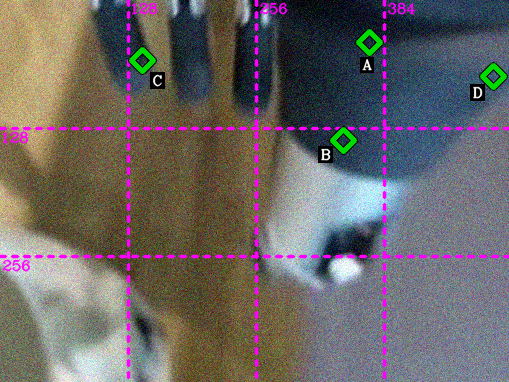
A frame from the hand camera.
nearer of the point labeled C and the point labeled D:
point labeled D
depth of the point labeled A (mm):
64
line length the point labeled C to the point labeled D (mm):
110
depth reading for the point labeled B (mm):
83
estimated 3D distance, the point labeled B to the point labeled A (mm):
22
